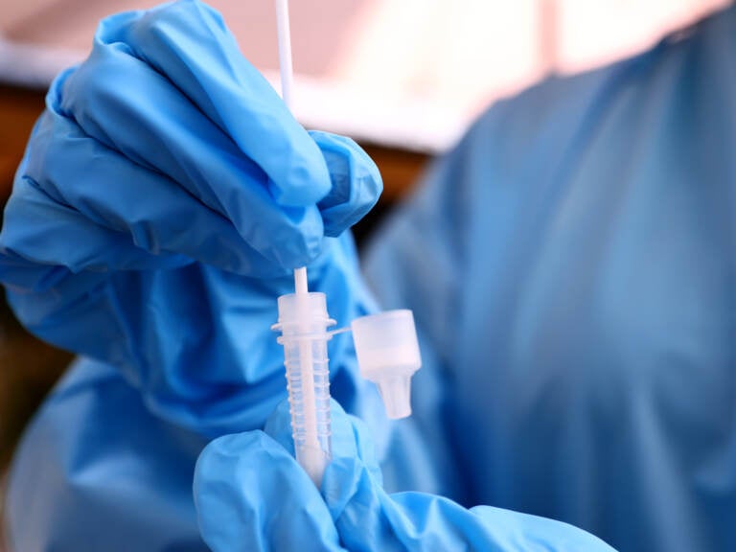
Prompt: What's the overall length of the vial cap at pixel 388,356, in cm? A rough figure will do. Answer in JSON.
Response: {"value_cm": 2}

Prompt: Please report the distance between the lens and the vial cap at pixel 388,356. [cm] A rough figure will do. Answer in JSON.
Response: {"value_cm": 21}

